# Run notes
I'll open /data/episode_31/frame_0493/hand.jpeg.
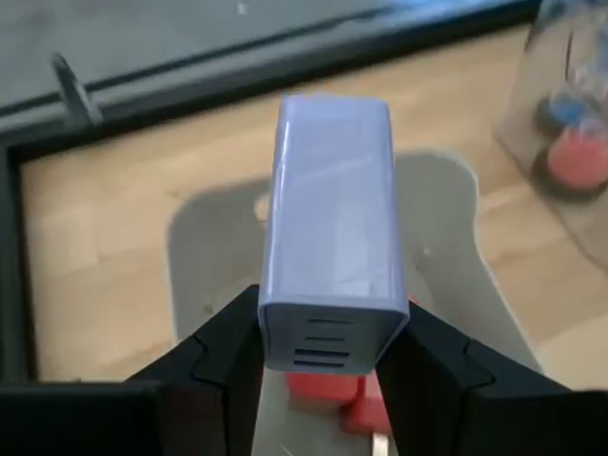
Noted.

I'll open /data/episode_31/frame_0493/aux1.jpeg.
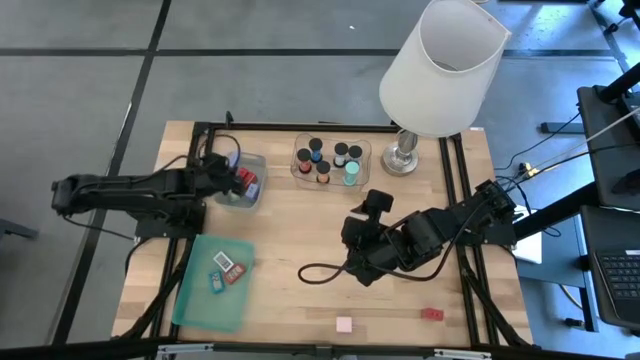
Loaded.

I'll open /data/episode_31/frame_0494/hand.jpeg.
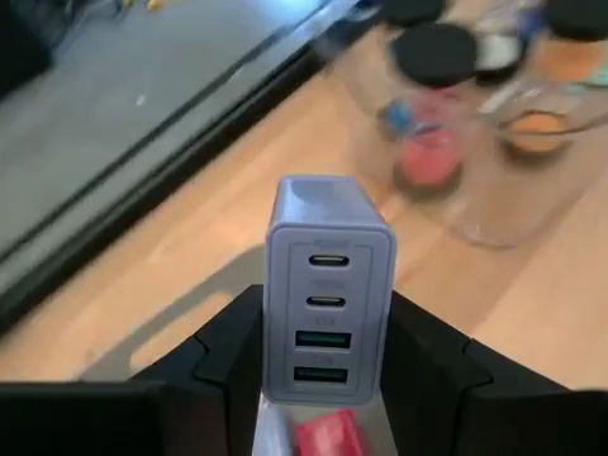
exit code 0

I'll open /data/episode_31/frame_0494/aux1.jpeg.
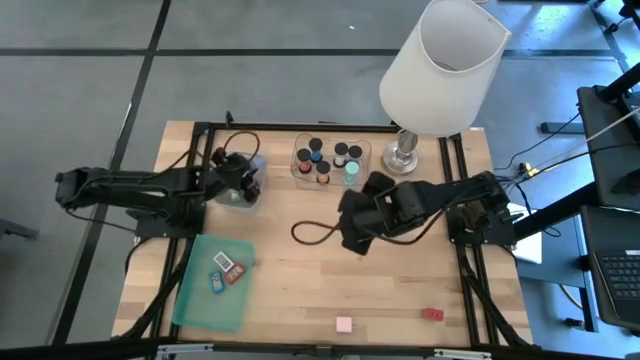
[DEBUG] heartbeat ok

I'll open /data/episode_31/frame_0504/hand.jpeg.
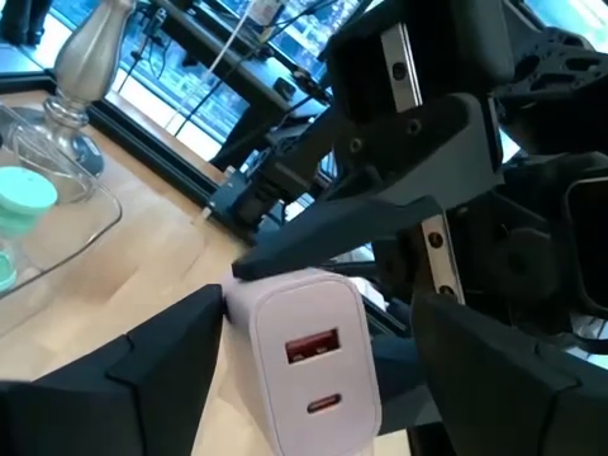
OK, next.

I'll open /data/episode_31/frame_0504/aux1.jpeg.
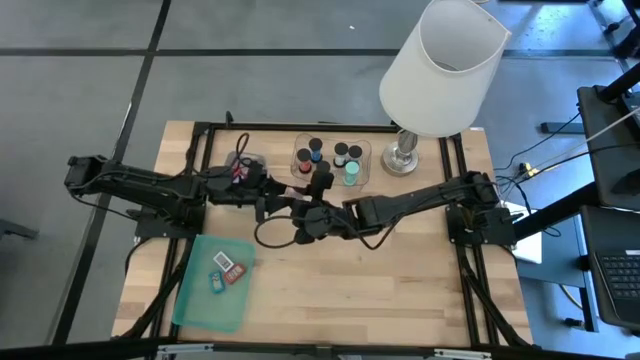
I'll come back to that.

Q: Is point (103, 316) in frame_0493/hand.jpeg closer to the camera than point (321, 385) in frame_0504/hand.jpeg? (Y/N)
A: N
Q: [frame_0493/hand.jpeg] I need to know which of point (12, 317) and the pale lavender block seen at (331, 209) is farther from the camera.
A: point (12, 317)
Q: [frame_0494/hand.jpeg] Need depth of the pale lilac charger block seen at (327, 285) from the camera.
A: roughly 8.8 cm
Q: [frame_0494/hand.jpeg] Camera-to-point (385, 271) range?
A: roughly 8.8 cm
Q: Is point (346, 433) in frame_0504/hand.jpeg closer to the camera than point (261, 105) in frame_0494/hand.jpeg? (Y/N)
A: Y
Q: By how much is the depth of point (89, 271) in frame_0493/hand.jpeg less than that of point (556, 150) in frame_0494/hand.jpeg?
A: 5.2 cm
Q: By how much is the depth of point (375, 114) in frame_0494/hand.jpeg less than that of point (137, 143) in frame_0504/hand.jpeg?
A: 38.9 cm
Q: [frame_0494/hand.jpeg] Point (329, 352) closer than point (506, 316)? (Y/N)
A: Y
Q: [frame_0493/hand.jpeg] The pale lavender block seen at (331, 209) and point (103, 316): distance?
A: roughly 19.2 cm
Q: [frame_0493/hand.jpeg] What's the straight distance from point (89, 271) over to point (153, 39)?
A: roughly 178.4 cm
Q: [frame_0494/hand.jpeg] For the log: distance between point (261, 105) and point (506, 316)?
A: roughly 25.4 cm
